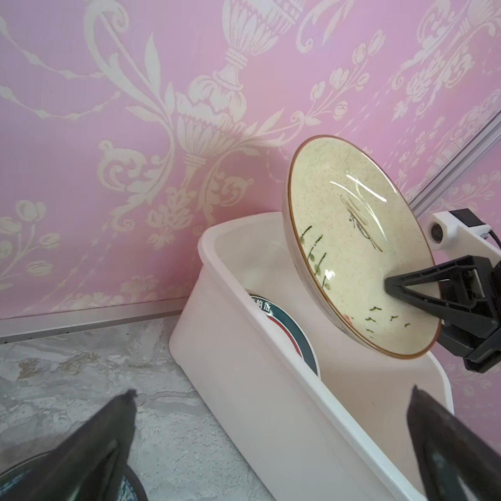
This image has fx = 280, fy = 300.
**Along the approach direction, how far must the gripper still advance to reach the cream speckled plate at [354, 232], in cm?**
17.2cm

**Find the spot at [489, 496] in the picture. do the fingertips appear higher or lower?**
higher

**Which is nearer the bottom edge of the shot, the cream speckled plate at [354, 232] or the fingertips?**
the fingertips

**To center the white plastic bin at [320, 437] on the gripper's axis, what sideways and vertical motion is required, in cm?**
right 4.9cm, then down 18.7cm

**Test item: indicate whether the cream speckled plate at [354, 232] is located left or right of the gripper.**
right

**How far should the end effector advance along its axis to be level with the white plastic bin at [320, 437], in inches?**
4.0in

